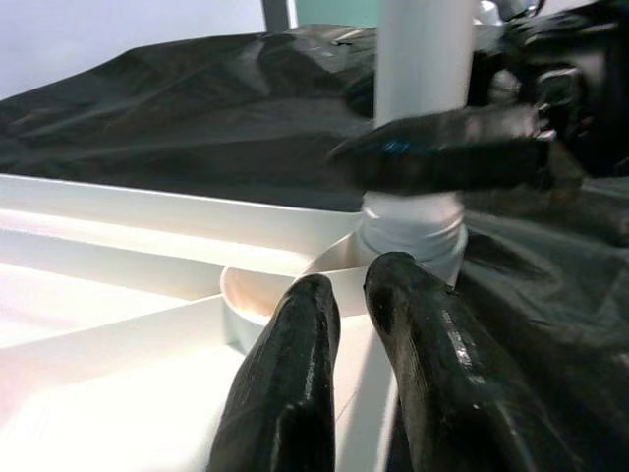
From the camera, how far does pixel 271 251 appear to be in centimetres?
23.2

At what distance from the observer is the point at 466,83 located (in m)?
0.15

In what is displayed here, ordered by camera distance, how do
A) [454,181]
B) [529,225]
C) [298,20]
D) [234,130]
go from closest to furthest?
[454,181] < [529,225] < [234,130] < [298,20]

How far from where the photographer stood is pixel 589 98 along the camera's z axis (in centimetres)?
13.7

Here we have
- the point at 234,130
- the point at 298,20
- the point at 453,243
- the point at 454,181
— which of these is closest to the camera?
the point at 454,181

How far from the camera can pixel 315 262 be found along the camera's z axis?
0.19m

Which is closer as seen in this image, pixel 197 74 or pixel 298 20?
pixel 197 74

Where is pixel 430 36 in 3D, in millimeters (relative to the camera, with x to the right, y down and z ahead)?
(38, -70, 139)

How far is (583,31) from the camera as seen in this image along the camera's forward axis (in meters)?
0.13

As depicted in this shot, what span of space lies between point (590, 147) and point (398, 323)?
11.8 centimetres

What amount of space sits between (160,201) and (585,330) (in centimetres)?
23.3

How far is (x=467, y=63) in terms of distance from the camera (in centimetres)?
14.7

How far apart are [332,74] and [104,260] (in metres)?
0.34

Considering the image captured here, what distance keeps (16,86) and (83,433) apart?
49.8cm

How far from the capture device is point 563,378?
0.17 metres

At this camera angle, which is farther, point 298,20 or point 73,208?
point 298,20

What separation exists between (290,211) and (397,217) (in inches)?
2.45

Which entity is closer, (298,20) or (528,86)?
(528,86)

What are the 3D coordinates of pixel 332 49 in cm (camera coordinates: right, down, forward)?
(1.4, -24.7, 52.6)

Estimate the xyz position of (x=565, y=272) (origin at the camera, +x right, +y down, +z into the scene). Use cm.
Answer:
(13.1, 2.0, 21.4)

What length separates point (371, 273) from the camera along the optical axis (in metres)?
0.10

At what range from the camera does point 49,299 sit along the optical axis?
216 mm

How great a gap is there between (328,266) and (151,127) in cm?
29.0
